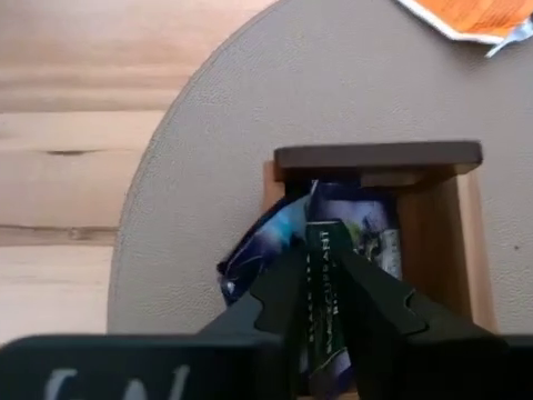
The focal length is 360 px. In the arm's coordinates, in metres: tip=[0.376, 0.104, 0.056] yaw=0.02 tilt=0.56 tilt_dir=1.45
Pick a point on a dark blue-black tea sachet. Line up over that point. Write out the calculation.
Dark blue-black tea sachet: pixel (321, 261)
Spot straight below the gripper: (321, 265)
Gap right in the picture ≈ -0.001 m
Gap up in the picture ≈ 0.001 m
Picture right, in the arm's axes = (cos(yaw), sin(yaw)) = (cos(0.02), sin(0.02)) = (1.000, 0.020)
Picture up, in the arm's axes = (-sin(yaw), cos(yaw)) = (-0.020, 1.000)
Move = gap right · picture right + gap up · picture up = -0.001 · (1.000, 0.020) + 0.001 · (-0.020, 1.000) = (-0.001, 0.001) m
New position = tip + move = (0.376, 0.104) + (-0.001, 0.001) = (0.375, 0.105) m
Length of the move = √((-0.001)² + 0.001²) = 0.001 m
Lined up before the move (within 0.02 m)? 0.001 < 0.02, so yes
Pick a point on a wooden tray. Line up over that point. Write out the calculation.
Wooden tray: pixel (376, 158)
Spot straight below the gripper: (321, 265)
Gap right in the picture ≈ 0.015 m
Gap up in the picture ≈ 0.030 m
Picture right, in the arm's axes = (cos(yaw), sin(yaw)) = (cos(0.02), sin(0.02)) = (1.000, 0.020)
Picture up, in the arm's axes = (-sin(yaw), cos(yaw)) = (-0.020, 1.000)
Move = gap right · picture right + gap up · picture up = 0.015 · (1.000, 0.020) + 0.030 · (-0.020, 1.000) = (0.014, 0.030) m
New position = tip + move = (0.376, 0.104) + (0.014, 0.030) = (0.390, 0.134) m
Length of the move = √(0.014² + 0.030²) = 0.033 m
Lined up before the move (within 0.02 m)? 0.033 ≥ 0.02, so no
